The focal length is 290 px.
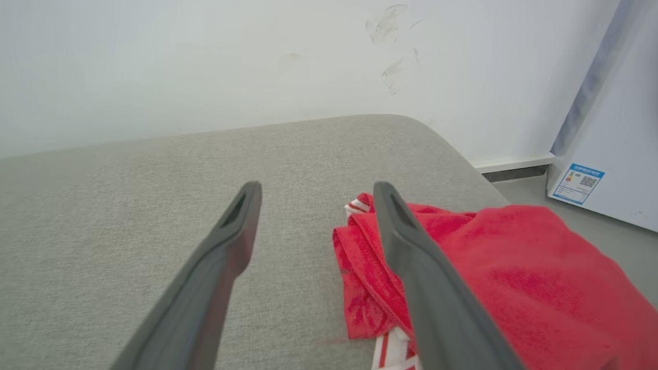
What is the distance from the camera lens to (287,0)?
0.49 meters

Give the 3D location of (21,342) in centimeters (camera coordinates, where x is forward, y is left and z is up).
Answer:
(18.2, 22.1, -11.5)

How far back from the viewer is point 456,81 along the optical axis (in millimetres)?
644

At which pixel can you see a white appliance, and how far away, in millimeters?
(627,141), 621 millimeters

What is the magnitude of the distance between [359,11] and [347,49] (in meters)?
0.07

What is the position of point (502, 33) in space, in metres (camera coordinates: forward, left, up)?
(0.595, -0.371, 0.323)

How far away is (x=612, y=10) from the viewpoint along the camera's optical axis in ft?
1.97

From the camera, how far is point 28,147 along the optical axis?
556 mm

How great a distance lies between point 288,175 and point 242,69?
0.34 metres

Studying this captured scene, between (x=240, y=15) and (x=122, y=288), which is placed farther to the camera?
(x=240, y=15)

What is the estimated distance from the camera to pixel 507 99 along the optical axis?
69.4 centimetres

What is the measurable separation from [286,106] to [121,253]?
1.469 ft

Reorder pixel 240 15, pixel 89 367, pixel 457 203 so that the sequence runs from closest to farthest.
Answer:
pixel 89 367, pixel 457 203, pixel 240 15

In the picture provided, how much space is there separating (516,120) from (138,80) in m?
0.89

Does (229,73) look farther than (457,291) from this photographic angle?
Yes

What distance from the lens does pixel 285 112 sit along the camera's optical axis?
24.26 inches

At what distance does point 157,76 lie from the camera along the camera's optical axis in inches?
20.68

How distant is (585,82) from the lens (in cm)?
69.9
